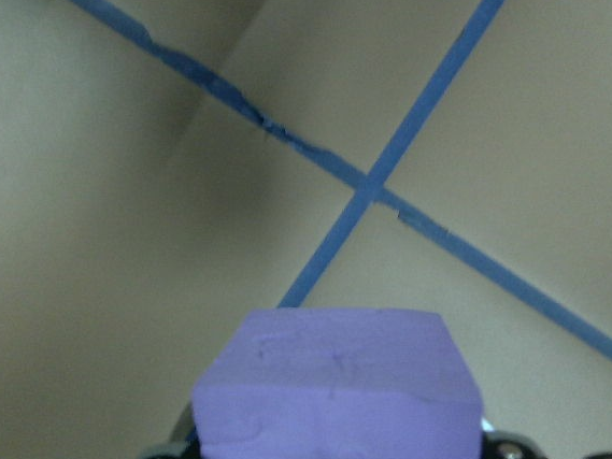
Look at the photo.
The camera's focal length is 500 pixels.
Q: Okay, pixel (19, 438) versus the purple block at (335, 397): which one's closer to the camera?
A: The purple block at (335, 397)
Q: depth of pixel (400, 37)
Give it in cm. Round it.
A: 25 centimetres
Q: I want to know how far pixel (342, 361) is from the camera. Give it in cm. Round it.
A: 12 centimetres
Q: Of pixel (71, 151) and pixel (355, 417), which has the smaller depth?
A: Pixel (355, 417)
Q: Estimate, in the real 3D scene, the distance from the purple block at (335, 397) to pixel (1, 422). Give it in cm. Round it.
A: 24 centimetres
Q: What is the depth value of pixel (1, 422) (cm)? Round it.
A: 27 centimetres
